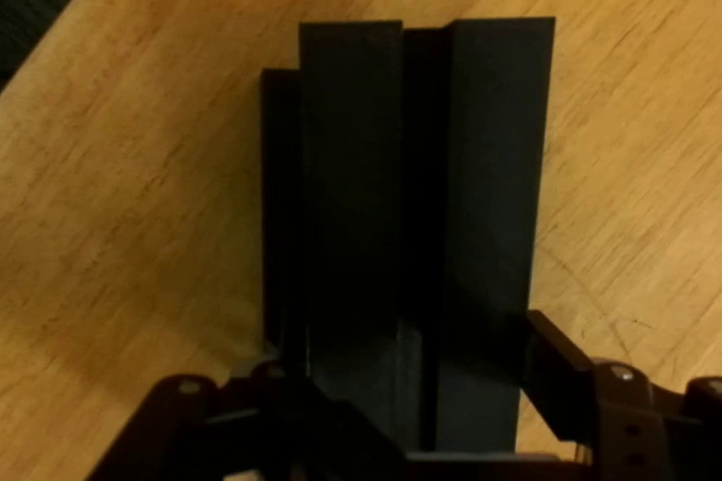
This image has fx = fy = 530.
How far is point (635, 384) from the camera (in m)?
0.12
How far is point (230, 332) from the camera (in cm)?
18.8
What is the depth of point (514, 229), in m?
0.14
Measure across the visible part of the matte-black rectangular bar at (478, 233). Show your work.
Physical span: about 2.4 cm
Edge pixels: (445, 233), (534, 235)
Span in pixels = sqrt((534 - 445)^2 + (235 - 233)^2) = 89 px
